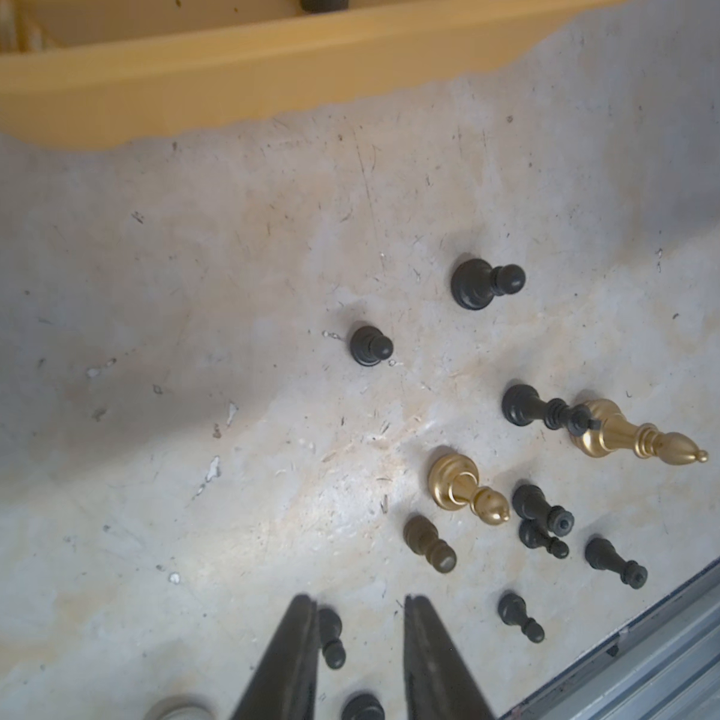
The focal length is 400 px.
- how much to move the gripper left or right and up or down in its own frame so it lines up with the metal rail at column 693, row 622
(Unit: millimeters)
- It's 233 mm right and 171 mm down.
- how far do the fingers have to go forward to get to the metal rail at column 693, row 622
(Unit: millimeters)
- 109 mm forward.
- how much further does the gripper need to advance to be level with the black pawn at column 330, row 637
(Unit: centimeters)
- Close to 4.5 cm.
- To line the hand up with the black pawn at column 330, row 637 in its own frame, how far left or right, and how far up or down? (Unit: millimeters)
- Shift 7 mm left and 83 mm down.
